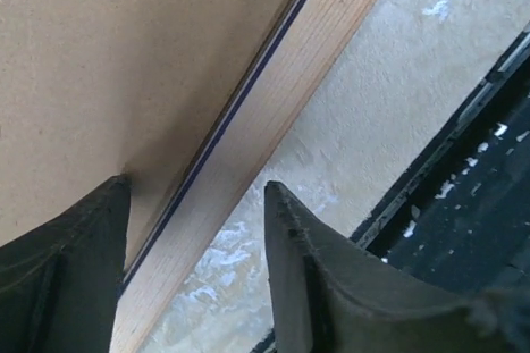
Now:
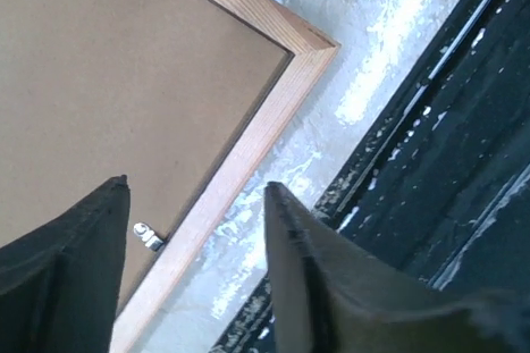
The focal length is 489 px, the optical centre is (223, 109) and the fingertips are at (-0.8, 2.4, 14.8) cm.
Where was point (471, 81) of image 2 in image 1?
out of view
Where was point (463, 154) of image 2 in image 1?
out of view
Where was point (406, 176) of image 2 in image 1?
[459, 218]
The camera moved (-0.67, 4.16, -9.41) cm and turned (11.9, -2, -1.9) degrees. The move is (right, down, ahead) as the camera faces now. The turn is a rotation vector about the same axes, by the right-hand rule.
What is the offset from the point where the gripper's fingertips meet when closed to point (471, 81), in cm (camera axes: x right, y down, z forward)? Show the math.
In image 1: out of view, so can't triangulate
Estimated depth ≈ 24.1 cm
Right of the camera = (x - centre x) × depth / focal length = (471 - 223) × 24.1 / 489 = 12.2 cm
Down from the camera = (y - centre y) × depth / focal length = (81 - 109) × 24.1 / 489 = -1.4 cm
From the fingertips = (right, down, depth) - fingertips = (12.2, -1.4, 24.1) - (-0.8, 2.4, 14.8) = (13.0, -3.8, 9.3) cm
Between the fingers? no
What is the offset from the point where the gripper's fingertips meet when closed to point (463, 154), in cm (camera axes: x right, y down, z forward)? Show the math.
In image 1: out of view, so can't triangulate
Estimated depth ≈ 24.8 cm
Right of the camera = (x - centre x) × depth / focal length = (463 - 223) × 24.8 / 489 = 12.2 cm
Down from the camera = (y - centre y) × depth / focal length = (154 - 109) × 24.8 / 489 = 2.3 cm
From the fingertips = (right, down, depth) - fingertips = (12.2, 2.3, 24.8) - (-0.8, 2.4, 14.8) = (13.0, -0.1, 10.0) cm
Between the fingers? no
